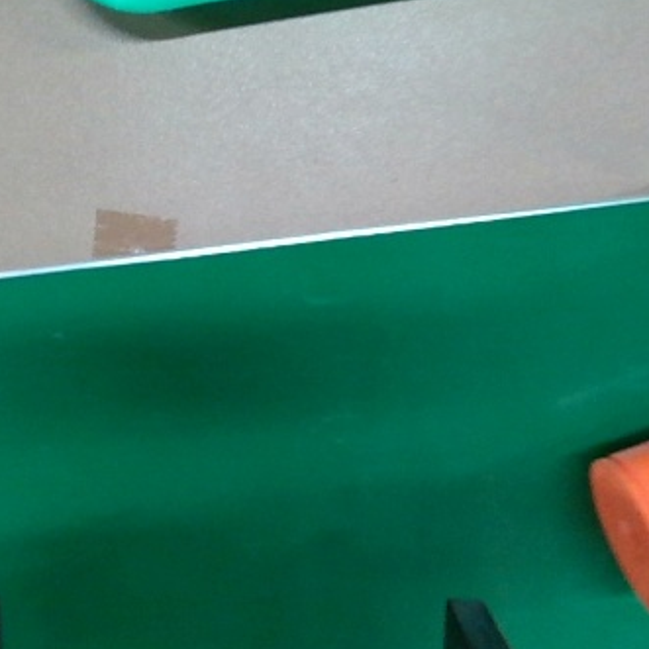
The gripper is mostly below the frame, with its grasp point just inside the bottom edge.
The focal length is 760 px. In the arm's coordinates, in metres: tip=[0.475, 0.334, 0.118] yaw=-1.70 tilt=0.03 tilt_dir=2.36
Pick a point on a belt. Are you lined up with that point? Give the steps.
Belt: pixel (238, 416)
Where the gripper would land: (242, 527)
Gap right in the image ≈ -0.001 m
Gap up in the image ≈ 0.032 m
Image right, in the arm's axes = (cos(yaw), sin(yaw)) = (cos(-1.70), sin(-1.70)) = (-0.129, -0.992)
Image up, in the arm's axes = (-sin(yaw), cos(yaw)) = (0.992, -0.129)
Move = gap right * image right + gap up * image up = -0.001 * (-0.129, -0.992) + 0.032 * (0.992, -0.129) = (0.032, -0.003) m
New position = tip + move = (0.475, 0.334) + (0.032, -0.003) = (0.507, 0.331) m
Distance to move = sqrt(0.032^2 + (-0.003)^2) = 0.032 m
Lined up (within 0.02 m)? 0.032 >= 0.02, so no
